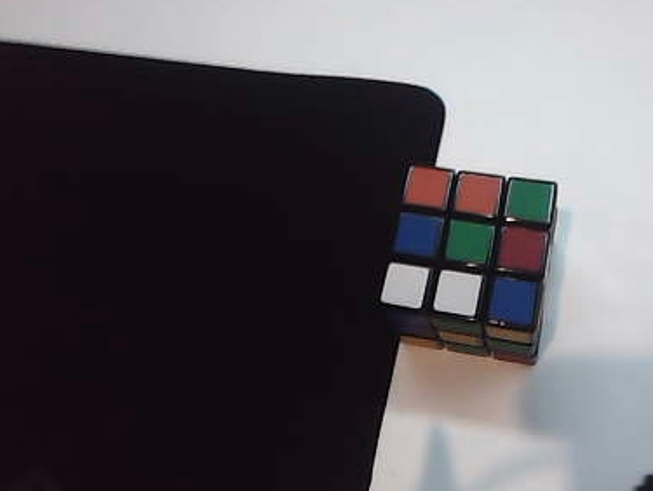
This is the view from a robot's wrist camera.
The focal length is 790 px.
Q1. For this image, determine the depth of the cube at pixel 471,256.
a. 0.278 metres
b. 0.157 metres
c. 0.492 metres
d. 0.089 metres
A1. a

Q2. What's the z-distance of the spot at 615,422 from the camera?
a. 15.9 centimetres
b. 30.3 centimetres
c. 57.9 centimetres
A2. b

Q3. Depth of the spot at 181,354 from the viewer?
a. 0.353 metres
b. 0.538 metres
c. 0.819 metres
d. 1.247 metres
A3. a

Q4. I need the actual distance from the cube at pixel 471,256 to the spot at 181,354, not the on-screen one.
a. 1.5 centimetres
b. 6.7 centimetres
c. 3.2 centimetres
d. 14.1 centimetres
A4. d

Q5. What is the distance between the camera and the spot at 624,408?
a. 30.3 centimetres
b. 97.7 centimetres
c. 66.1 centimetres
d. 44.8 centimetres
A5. a

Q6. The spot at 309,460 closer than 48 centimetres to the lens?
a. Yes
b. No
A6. a

